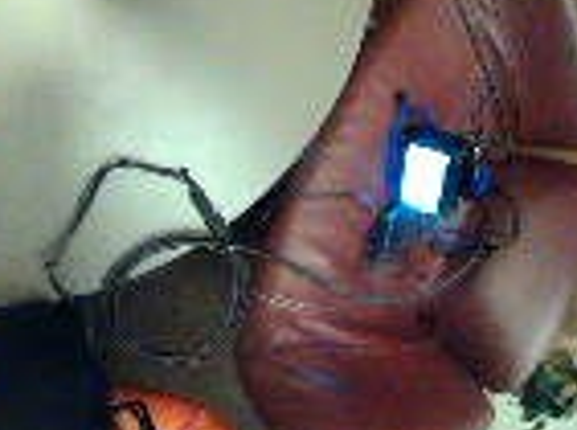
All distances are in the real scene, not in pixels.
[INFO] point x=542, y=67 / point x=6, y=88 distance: 83.4 cm
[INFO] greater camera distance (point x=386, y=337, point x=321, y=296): point x=386, y=337
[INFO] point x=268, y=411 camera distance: 30.8 cm
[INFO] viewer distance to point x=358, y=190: 44.0 cm
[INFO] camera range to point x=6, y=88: 18.3 cm
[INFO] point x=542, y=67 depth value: 46.6 cm
